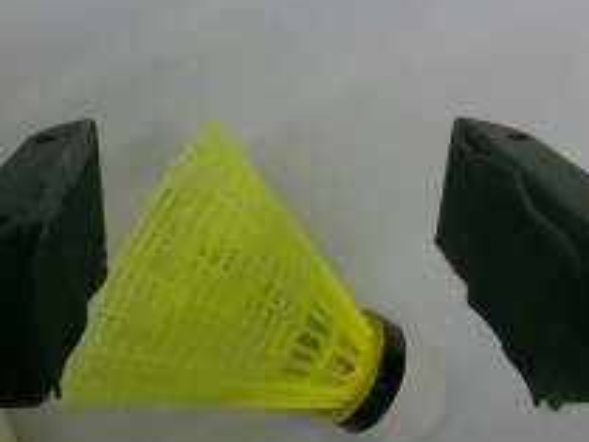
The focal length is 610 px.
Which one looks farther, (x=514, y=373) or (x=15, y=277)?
(x=514, y=373)

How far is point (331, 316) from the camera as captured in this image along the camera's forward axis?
132mm

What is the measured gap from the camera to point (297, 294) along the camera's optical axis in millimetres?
130

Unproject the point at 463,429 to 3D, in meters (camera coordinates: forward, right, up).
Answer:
(0.163, 0.042, -0.053)

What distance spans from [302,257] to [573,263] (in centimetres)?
6.1

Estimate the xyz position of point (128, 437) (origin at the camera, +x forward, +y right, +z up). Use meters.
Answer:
(0.156, -0.043, -0.056)

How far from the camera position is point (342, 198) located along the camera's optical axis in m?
0.16

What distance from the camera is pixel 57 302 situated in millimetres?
81

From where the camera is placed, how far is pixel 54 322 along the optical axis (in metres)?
0.08

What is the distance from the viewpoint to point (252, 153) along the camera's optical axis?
162mm

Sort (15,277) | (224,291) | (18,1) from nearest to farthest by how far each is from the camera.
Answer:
(15,277) < (224,291) < (18,1)

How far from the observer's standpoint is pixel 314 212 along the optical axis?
0.16 meters

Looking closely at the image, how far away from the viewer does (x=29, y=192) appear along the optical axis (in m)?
0.08

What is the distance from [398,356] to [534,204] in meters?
0.06

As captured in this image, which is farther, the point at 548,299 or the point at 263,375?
the point at 263,375

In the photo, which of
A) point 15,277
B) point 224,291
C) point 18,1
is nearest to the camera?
point 15,277

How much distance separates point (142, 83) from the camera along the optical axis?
16.1 cm

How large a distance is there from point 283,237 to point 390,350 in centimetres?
3.4

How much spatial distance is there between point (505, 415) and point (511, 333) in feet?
0.26

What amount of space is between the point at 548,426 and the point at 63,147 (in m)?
0.14

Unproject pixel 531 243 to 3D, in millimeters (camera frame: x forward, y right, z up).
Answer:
(87, 32, -3)

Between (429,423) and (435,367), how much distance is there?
14 millimetres
